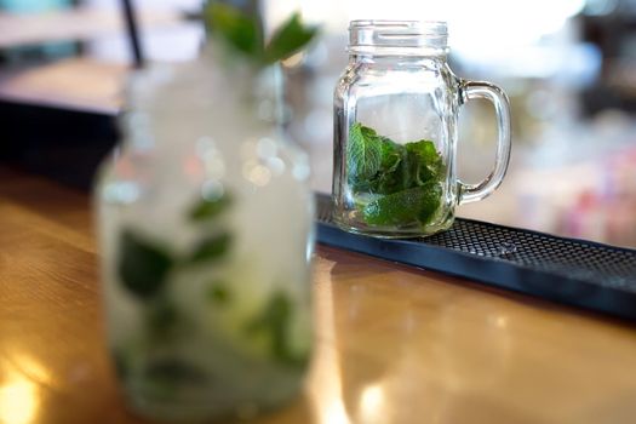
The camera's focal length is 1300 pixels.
How far into the scene is the mint sprig located at (x=394, y=177), counting from the camera?
[a] 166cm
[b] 41cm
[c] 82cm
[d] 20cm
=> [c]
Measure the straight-line distance from the screw thread on jar neck located at (x=397, y=38) to the mint sprig located at (x=394, y=177).
[a] 9cm
[b] 6cm
[c] 13cm
=> [a]
160cm: is the glass jar base located at (x=395, y=230) farther than that from the camera?
[a] No
[b] Yes
=> [a]
How long would a straight line from the glass jar base located at (x=395, y=230) to the glass jar handle located at (x=500, y=142) be?
[a] 9cm
[b] 6cm
=> [a]
What depth does the camera see the screw thread on jar neck located at (x=397, y=38) at?
[a] 39cm
[b] 83cm
=> [b]
